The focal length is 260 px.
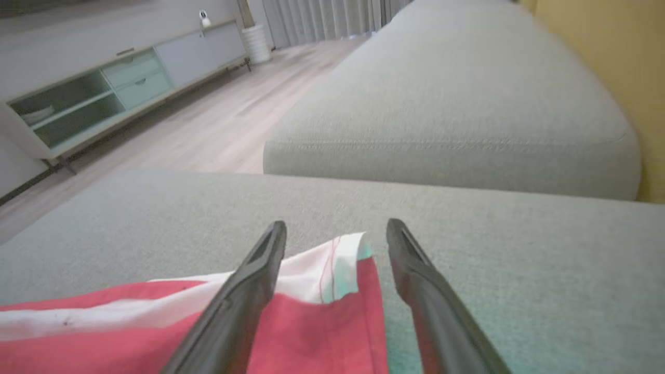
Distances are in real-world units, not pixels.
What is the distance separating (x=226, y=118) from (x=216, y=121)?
70 mm

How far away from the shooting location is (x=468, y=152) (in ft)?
1.07

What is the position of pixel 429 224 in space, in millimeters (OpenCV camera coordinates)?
(68, 12, 179)

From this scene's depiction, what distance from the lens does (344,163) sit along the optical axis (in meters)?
0.40

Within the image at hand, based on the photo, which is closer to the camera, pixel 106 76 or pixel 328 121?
pixel 328 121

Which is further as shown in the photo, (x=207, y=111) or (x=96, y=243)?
(x=207, y=111)

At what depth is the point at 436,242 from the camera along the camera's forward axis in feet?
0.54

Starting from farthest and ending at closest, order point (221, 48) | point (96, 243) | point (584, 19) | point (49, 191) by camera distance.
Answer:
point (221, 48), point (49, 191), point (584, 19), point (96, 243)

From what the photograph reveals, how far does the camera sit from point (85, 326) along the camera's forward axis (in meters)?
0.13

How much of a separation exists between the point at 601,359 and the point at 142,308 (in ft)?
0.70

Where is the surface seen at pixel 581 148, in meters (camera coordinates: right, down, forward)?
(0.288, -0.069, 0.286)

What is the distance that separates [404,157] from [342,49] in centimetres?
282.7

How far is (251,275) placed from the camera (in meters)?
0.08

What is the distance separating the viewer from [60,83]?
4.913ft

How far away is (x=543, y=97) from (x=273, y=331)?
0.43 metres

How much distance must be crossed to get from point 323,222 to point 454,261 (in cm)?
9.7

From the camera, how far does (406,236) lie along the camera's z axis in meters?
0.10

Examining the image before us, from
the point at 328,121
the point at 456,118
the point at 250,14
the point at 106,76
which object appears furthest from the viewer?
the point at 250,14

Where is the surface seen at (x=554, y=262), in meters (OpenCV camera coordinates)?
(0.122, 0.030, 0.138)

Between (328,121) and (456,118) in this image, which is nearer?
(456,118)

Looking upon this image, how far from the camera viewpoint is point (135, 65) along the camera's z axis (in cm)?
178.4

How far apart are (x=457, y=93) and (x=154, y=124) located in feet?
7.71

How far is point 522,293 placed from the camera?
127 mm
